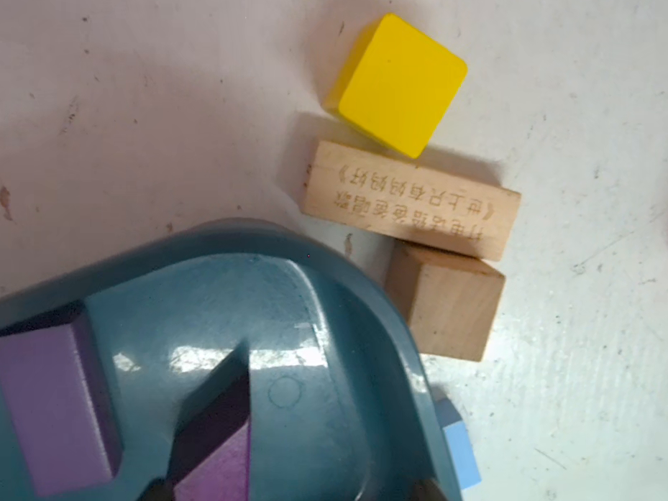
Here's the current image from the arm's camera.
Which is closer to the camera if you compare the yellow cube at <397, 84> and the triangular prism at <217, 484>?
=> That would be the yellow cube.
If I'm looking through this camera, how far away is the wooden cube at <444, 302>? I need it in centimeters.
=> About 15.8 cm.
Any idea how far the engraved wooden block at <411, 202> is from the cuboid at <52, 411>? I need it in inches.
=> Approximately 5.6 in.
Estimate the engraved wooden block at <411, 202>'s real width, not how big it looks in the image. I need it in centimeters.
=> Best guess: 2.4 cm.
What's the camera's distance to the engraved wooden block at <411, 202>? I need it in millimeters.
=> The camera is 164 mm from the engraved wooden block at <411, 202>.
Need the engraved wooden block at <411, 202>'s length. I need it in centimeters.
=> I make the engraved wooden block at <411, 202> about 7.5 cm.
